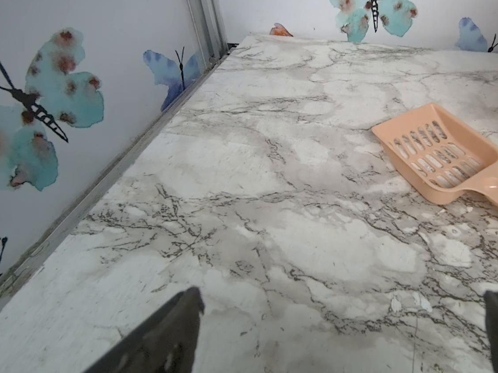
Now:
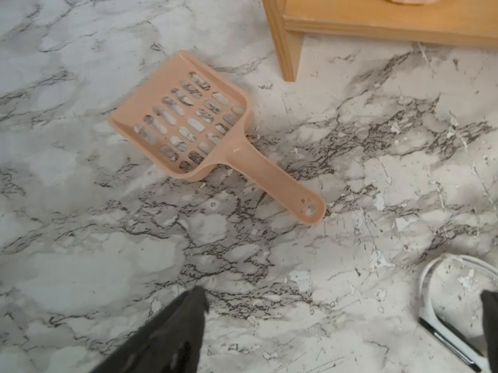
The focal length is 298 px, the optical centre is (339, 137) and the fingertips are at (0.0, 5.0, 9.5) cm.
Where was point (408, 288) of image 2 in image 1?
out of view
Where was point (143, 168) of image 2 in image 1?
[384, 178]
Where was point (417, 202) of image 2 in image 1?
out of view
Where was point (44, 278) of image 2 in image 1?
[290, 232]
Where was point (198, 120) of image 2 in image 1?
[435, 158]
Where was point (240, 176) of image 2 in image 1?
[482, 216]
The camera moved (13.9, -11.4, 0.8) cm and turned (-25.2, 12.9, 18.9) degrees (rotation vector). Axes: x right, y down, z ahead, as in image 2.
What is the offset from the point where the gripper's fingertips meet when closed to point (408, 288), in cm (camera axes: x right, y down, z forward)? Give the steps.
In image 1: out of view, so can't triangulate
Depth ≈ 22.0 cm
Right of the camera ≈ 5.1 cm
Down from the camera ≈ 10.4 cm
From the fingertips = (right, down, depth) − fingertips = (5.1, 10.4, 22.0) − (0.0, 5.0, 9.5) = (5.1, 5.4, 12.5) cm
If I closed now, would that point be between the fingertips? no
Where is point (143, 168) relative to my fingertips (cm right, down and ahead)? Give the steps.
In image 1: (384, 178)
Lens distortion: small
With the camera's turn undone = (384, 178) rotated by (25.2, -12.9, -18.9) degrees = (306, 40)
Disparity in x = 306 − 143 = 163 px
Pixels from centre = 306 − 339 = -33 px
Depth = (focal length × move right − pixels from centre × move ahead) ÷ disparity = (298 × 13.9 − (-33) × 0.8) ÷ 163 = (4142.2 − (-26.4)) ÷ 163 = 4168.6 ÷ 163 = 25.6 cm
Right of the camera ≈ -16.9 cm
Down from the camera ≈ 2.5 cm
From the fingertips = (right, down, depth) − fingertips = (-16.9, 2.5, 25.6) − (0.0, 5.0, 9.5) = (-16.9, -2.5, 16.1) cm
If I closed now, would that point be between the fingertips? no
